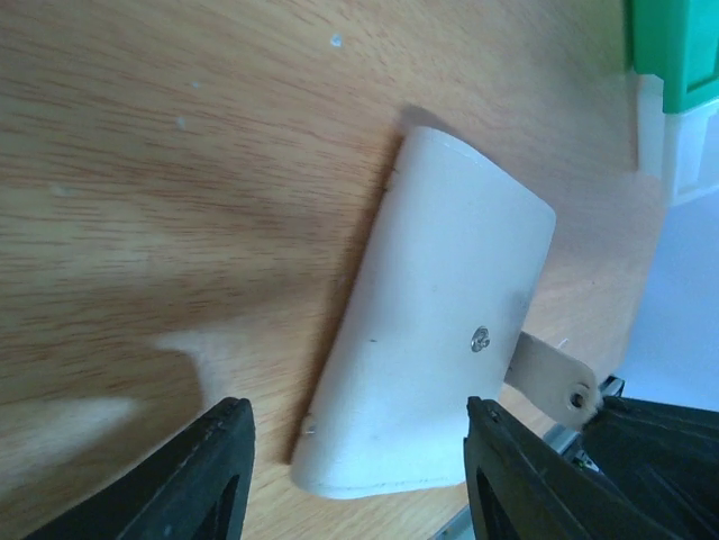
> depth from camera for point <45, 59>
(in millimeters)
I'd estimate 64 mm.
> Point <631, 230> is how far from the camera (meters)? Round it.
About 0.43 m from the camera.
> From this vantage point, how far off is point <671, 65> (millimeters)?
Looks like 254 mm.
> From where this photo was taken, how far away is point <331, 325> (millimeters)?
The camera is 126 mm from point <331, 325>.
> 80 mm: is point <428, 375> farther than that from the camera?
Yes
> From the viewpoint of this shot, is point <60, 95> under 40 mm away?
No
